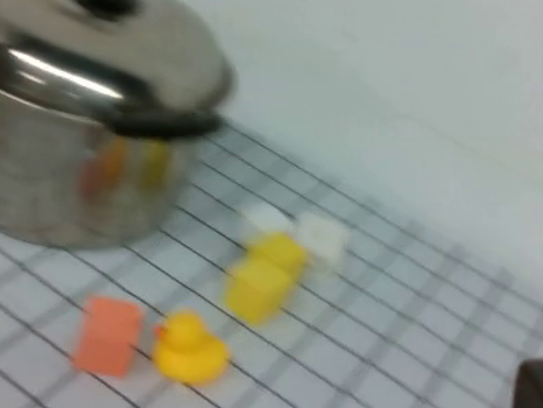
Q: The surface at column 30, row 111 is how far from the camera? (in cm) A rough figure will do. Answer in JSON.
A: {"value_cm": 55}
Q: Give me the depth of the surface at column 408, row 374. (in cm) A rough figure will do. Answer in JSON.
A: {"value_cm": 63}
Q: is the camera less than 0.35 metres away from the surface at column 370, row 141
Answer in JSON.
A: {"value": false}
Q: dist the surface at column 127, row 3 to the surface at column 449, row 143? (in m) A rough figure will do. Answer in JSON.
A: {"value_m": 0.33}
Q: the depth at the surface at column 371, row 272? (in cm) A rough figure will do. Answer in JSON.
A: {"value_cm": 72}
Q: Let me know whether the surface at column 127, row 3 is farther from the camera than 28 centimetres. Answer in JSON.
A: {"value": true}
